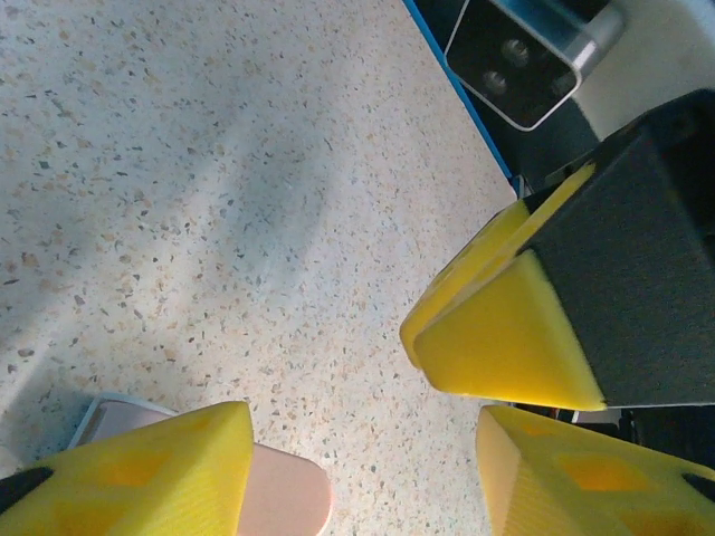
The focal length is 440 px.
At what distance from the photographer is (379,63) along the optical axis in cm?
30.5

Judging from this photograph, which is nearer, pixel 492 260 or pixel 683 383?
pixel 683 383

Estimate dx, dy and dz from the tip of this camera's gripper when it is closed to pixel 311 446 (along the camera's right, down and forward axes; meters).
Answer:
(-0.021, 0.042, 0.092)

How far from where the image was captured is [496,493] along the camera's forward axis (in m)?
0.081

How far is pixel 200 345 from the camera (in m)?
0.155

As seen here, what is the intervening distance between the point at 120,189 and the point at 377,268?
0.465 feet

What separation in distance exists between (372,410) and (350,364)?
1.09 inches

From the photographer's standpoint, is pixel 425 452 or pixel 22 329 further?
pixel 425 452

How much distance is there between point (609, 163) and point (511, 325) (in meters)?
0.039

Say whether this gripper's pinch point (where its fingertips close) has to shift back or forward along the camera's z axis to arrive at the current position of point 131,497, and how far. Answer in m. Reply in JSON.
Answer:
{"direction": "back", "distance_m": 0.036}

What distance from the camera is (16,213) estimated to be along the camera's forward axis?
4.72 inches

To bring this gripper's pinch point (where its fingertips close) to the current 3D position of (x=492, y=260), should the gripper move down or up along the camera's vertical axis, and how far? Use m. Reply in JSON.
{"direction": "up", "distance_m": 0.036}

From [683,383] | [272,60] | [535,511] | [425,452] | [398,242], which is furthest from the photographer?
[398,242]

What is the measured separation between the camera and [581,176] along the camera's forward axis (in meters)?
0.101

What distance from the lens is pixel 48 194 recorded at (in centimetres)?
12.7

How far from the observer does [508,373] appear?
9.5 cm

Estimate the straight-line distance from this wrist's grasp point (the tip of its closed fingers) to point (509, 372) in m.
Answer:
0.034

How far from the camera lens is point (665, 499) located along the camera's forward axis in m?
0.056

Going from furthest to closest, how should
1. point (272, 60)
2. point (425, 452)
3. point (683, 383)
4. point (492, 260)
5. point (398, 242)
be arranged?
point (398, 242)
point (425, 452)
point (272, 60)
point (492, 260)
point (683, 383)

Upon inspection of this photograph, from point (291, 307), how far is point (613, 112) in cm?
13.8

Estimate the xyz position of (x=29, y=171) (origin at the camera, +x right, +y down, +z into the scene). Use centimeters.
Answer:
(-9.5, -2.8, 12.4)

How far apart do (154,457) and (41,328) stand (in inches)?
2.95

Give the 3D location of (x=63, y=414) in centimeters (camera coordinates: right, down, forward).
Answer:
(-8.1, 4.1, 11.9)

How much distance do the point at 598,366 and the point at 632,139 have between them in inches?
1.85

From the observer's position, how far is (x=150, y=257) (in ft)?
0.483

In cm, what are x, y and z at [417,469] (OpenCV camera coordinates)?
(3.3, 11.2, 23.9)

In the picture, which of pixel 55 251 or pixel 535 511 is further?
pixel 55 251
